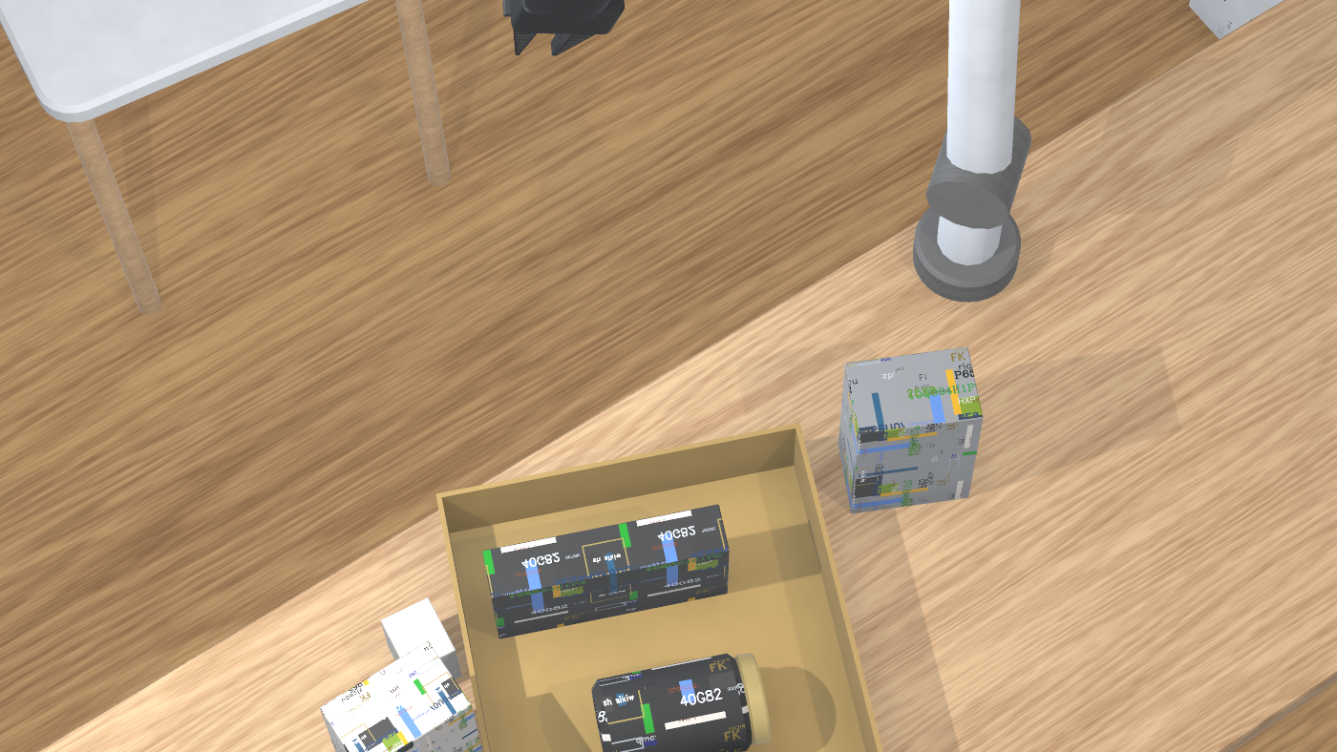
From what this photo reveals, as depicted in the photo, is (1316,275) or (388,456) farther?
(388,456)

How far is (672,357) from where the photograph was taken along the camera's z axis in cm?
333.4

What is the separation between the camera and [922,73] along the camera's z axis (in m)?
3.505

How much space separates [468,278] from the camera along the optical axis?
11.110 feet

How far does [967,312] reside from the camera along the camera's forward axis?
7.997ft

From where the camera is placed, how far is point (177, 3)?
3.018 m

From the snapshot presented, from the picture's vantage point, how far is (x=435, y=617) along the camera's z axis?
225.6 cm

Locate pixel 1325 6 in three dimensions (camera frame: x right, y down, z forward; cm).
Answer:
(59.4, -33.5, 257.2)

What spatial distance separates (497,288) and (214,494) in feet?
1.360

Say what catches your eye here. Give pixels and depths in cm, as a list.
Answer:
- box (607,571): 222.0 cm

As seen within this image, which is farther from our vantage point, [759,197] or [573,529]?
[759,197]

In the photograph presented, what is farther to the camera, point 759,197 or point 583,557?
point 759,197

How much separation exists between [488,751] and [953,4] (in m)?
0.669

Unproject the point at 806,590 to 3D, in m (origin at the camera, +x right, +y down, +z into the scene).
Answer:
(0.113, 0.175, 2.321)

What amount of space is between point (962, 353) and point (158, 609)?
128.0cm

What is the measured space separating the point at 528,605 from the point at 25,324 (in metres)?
1.321

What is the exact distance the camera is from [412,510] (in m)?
3.251

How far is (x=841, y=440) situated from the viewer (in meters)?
2.349
